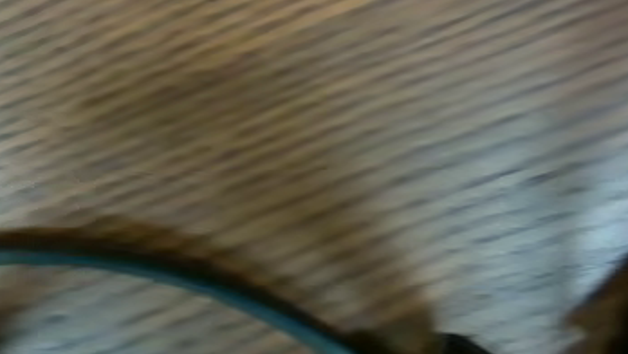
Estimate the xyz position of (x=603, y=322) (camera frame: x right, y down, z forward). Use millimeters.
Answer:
(48, 25, 112)

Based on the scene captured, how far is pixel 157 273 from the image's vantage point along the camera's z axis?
0.09m

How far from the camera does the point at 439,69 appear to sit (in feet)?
0.30

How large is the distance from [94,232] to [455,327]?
6.3 centimetres

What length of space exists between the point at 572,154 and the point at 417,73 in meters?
0.03

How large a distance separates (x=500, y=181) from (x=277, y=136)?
0.04m

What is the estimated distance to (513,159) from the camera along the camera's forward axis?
99mm

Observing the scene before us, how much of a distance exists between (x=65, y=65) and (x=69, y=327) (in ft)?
0.14

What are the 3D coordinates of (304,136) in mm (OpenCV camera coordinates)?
(-2, -6, 91)

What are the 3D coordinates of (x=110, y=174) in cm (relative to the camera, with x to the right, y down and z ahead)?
(-3.1, 0.0, 8.6)

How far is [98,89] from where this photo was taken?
8.2cm

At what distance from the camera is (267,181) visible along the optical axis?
0.300ft

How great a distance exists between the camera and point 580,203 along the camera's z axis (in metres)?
0.10

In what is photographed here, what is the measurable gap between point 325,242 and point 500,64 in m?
0.04

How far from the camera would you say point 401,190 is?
0.10 m

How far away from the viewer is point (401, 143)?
9.4 centimetres

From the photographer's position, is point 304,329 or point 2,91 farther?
point 304,329

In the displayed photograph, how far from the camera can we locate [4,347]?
91mm

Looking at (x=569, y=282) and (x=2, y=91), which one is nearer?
(x=2, y=91)

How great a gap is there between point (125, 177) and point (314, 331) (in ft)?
0.14
